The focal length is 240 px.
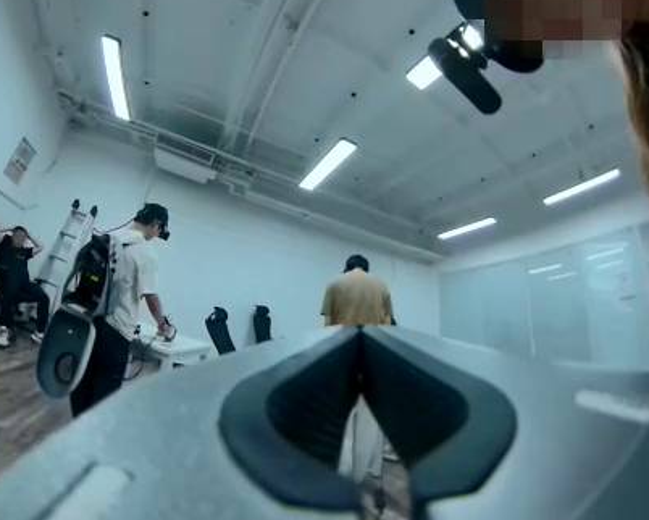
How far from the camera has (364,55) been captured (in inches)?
72.33

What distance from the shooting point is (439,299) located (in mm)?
5203

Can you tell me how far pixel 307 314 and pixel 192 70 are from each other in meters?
3.67

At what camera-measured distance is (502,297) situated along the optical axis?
3934 mm

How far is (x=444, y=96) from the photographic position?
216.1 centimetres

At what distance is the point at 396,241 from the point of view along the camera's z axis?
4.47 m

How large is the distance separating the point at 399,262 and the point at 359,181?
1932 mm

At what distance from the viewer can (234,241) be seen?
3574 millimetres

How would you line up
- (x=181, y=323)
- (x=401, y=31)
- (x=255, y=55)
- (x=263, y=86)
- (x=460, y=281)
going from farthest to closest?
1. (x=460, y=281)
2. (x=181, y=323)
3. (x=263, y=86)
4. (x=255, y=55)
5. (x=401, y=31)

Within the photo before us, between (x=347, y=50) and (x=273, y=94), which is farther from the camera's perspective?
(x=273, y=94)

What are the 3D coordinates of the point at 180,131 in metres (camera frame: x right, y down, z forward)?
(-2.201, -1.794, 3.023)

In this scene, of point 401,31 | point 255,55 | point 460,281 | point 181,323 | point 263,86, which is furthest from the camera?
point 460,281

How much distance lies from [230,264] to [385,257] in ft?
9.57

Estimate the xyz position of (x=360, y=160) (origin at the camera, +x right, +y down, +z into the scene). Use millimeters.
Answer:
(569, -1565, 3589)

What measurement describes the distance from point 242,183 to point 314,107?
4.623ft

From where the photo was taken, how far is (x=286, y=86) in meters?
2.33

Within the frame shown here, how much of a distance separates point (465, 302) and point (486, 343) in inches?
36.13

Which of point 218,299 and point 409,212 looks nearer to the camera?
point 218,299

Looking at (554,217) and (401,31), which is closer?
(401,31)

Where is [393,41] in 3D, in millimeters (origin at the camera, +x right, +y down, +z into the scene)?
(619, -2021, 1633)

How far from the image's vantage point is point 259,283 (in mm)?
3656

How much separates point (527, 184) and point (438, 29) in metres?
3.35

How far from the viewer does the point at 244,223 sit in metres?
3.68
